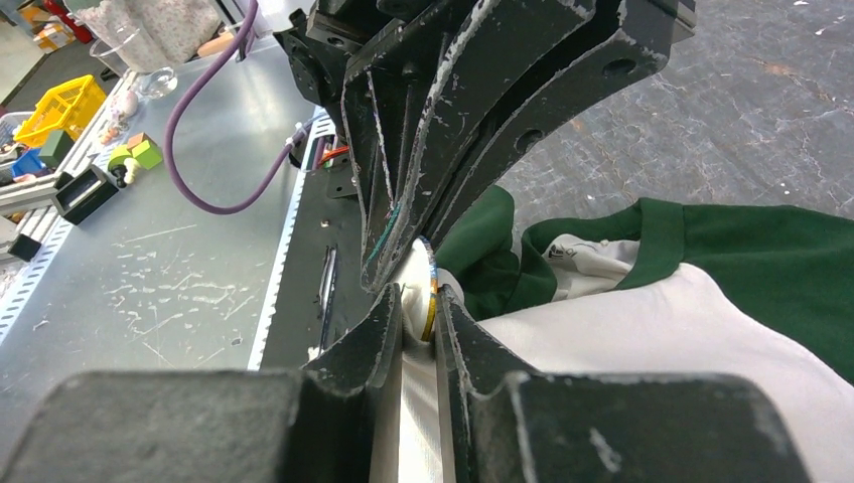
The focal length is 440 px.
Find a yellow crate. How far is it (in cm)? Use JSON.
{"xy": [59, 106], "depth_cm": 241.3}
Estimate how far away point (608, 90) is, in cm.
11.6
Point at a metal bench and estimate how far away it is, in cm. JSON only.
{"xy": [150, 263], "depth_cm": 47.4}
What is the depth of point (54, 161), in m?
2.144
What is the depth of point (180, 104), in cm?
35.3
